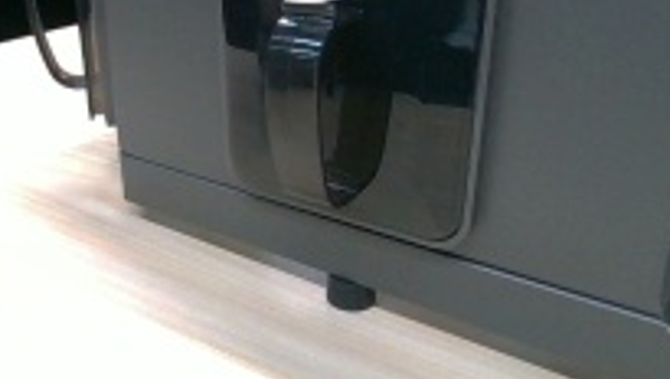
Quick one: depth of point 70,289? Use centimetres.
around 23 centimetres
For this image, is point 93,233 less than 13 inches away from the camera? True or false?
true
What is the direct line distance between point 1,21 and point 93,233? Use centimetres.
around 139 centimetres
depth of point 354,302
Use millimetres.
around 227 millimetres
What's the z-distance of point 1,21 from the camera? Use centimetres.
around 144 centimetres
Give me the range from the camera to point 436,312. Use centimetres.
around 23 centimetres
